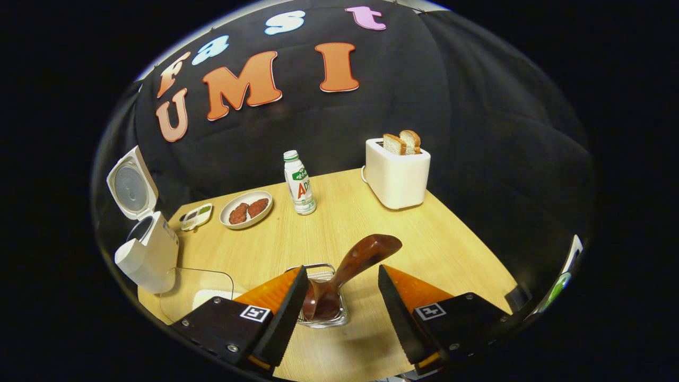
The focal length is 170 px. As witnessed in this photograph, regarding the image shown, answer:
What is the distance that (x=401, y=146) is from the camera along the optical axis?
346mm

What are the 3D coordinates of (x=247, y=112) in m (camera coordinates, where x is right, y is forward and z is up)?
(-0.383, 0.539, 0.375)

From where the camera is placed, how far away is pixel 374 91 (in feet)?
1.865

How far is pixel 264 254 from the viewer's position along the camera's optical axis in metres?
0.342

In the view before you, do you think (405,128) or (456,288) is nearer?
(456,288)

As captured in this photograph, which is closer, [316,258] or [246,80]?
[316,258]

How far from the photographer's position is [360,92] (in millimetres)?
567

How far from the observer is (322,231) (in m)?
0.395

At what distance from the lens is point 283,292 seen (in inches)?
3.68

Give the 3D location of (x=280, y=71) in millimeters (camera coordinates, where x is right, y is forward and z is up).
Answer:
(-234, 465, 540)

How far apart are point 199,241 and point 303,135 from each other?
594 millimetres

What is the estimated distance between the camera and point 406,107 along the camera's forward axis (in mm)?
615

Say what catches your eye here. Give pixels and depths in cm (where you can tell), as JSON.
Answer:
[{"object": "cooker", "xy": [151, 251]}, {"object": "wooden table", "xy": [451, 249], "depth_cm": 27.7}, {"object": "sauce dish", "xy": [196, 216], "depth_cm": 50.4}, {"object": "wire chopstick holder", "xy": [342, 316]}, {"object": "dark wooden spoon", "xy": [365, 251], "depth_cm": 11.7}, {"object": "bottle", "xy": [299, 183], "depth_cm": 40.9}]

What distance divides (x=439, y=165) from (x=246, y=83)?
1.017m

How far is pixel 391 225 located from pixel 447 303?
12.74 inches

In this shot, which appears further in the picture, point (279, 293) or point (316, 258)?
point (316, 258)

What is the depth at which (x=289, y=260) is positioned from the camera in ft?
1.063

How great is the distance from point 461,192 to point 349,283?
757 millimetres
